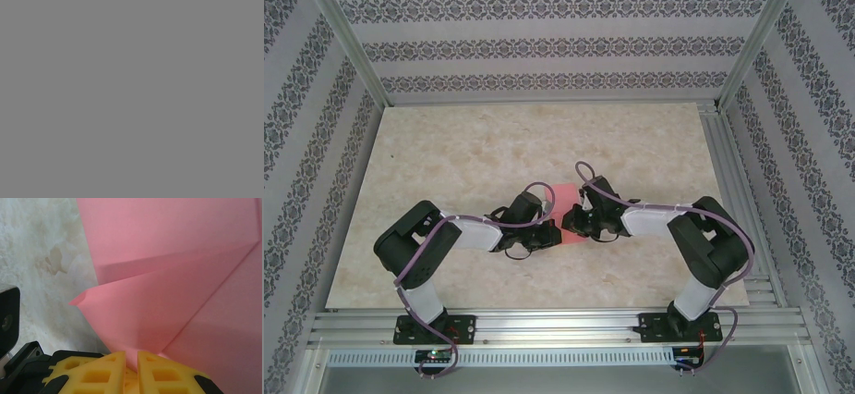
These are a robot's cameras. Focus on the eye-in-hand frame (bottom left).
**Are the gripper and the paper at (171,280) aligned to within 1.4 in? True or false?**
False

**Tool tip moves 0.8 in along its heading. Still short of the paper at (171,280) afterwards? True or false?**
False

